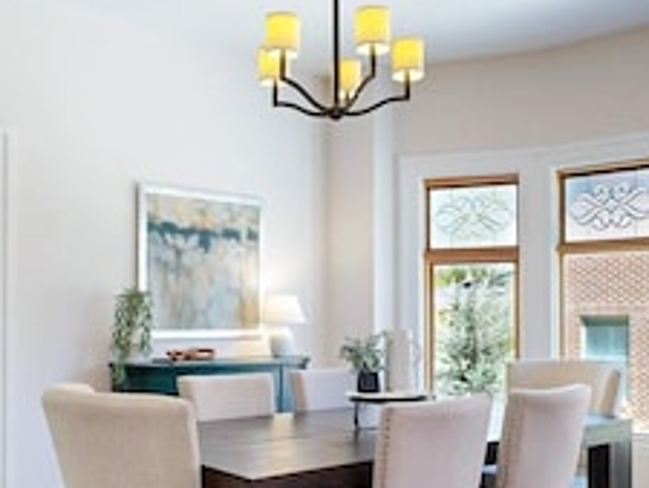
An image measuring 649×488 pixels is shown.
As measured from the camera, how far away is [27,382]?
4.36 metres

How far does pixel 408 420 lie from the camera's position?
2.22m

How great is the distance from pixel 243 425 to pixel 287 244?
2.61 meters

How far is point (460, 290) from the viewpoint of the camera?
18.2 ft

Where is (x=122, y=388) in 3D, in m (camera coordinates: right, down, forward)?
(-1.16, 0.84, 4.51)

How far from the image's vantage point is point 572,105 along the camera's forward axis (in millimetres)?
5096

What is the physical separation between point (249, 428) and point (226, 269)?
2.33 m

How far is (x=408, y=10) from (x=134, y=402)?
10.4 ft

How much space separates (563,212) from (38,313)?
3.28 meters

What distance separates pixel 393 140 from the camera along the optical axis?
225 inches

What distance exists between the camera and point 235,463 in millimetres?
2306

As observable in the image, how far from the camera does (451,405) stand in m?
2.29

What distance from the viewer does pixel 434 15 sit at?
184 inches

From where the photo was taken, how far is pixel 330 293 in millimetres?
5810

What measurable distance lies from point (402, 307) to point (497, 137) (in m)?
1.31

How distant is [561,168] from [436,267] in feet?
3.53

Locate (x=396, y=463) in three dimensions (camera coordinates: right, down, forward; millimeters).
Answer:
(203, 624, 2205)

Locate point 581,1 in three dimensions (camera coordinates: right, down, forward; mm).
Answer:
(1383, -1283, 4449)
